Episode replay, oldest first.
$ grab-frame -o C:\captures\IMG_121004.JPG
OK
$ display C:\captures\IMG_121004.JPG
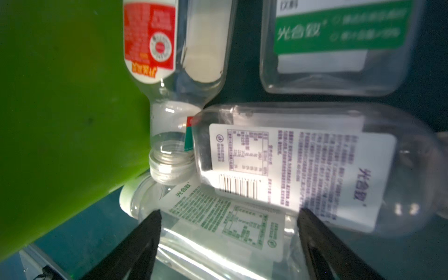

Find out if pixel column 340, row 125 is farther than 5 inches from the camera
no

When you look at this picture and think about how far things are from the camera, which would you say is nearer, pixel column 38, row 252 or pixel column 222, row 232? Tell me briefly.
Closer: pixel column 222, row 232

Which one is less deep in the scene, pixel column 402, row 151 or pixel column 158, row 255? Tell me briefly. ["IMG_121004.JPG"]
Pixel column 402, row 151, by the look of it.

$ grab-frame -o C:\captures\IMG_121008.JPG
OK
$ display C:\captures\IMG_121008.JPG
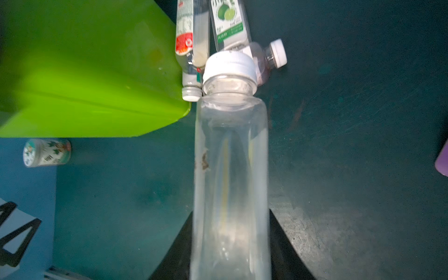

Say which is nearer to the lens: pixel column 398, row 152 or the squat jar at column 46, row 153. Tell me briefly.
It's pixel column 398, row 152.

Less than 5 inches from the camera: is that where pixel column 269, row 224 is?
yes

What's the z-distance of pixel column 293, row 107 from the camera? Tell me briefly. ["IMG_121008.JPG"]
Estimated at 10.7 inches.

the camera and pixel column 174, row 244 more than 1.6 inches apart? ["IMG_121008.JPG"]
yes

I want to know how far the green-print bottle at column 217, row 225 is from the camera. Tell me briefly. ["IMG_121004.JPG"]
Estimated at 3.8 inches.

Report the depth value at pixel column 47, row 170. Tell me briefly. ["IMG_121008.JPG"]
It's about 22.7 inches away.

